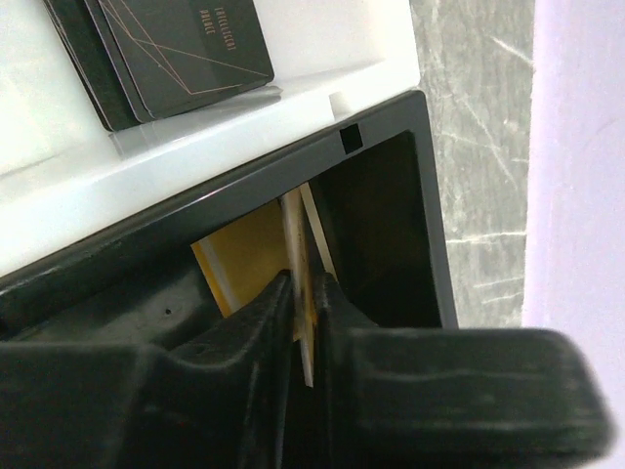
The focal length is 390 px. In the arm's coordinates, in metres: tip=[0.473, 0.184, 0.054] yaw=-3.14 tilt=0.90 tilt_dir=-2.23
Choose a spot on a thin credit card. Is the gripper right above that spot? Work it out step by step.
Thin credit card: at (191, 53)
Going straight down, the gripper lands at: (257, 251)
Error right in the image: about -0.032 m
Error up in the image: about 0.081 m
Image right, in the arm's axes = (cos(yaw), sin(yaw)) = (cos(-3.14), sin(-3.14)) = (-1.000, -0.002)
Image up, in the arm's axes = (-sin(yaw), cos(yaw)) = (0.002, -1.000)
Move = error right * image right + error up * image up = -0.032 * (-1.000, -0.002) + 0.081 * (0.002, -1.000) = (0.032, -0.081) m
Target = tip + move = (0.473, 0.184) + (0.032, -0.081) = (0.505, 0.103) m
Distance to move = sqrt(0.032^2 + (-0.081)^2) = 0.087 m
Lined up (within 0.02 m)? 0.087 >= 0.02, so no
